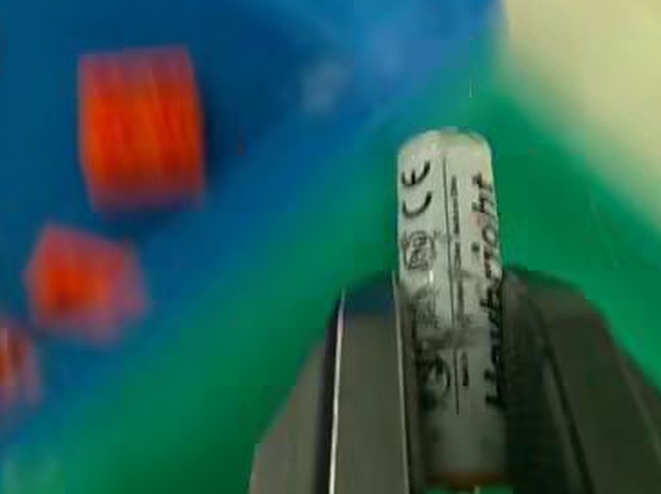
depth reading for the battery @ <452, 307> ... 9.1 centimeters
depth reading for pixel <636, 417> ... 6.4 centimeters
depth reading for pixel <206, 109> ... 19.4 centimeters
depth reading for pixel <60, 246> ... 18.3 centimeters
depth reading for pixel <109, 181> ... 18.6 centimeters
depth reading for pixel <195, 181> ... 18.7 centimeters
